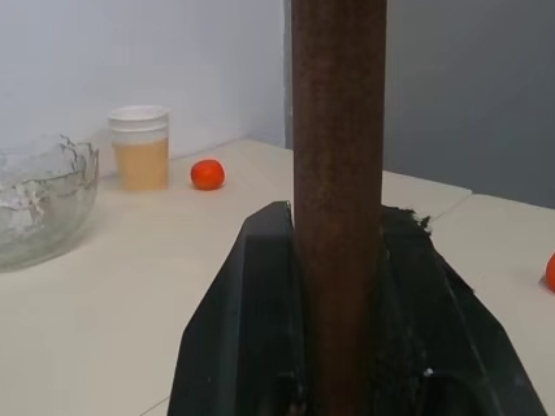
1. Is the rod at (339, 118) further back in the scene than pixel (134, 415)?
No.
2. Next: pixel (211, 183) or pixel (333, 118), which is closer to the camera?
Pixel (333, 118).
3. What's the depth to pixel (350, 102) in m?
0.062 meters.
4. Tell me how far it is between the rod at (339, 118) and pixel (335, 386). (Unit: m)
0.038 meters.
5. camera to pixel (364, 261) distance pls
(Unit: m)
0.068 meters.
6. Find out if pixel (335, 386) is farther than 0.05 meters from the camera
Yes.
